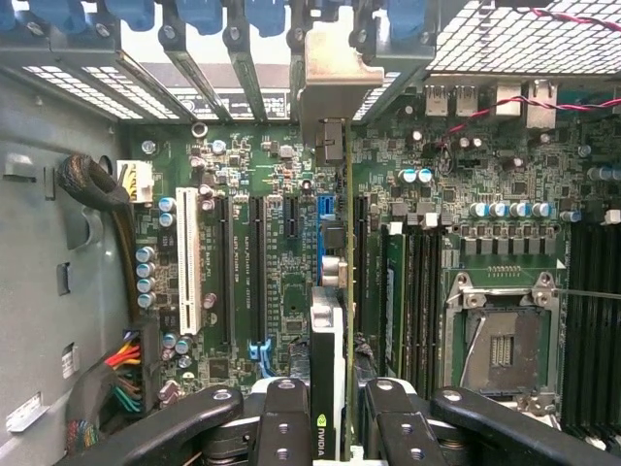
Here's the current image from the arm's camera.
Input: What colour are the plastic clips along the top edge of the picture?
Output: The clips along the top edge are blue.
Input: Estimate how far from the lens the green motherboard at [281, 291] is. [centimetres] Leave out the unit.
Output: 23.8
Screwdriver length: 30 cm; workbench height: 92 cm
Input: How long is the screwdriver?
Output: 30 cm
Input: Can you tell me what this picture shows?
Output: A black gripper is reaching into an open computer case and holding an upright NVIDIA graphics card over a green motherboard with expansion slots, memory slots and a CPU socket.
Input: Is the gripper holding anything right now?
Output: Yes, it has a graphics card marked NVIDIA between its jaws.
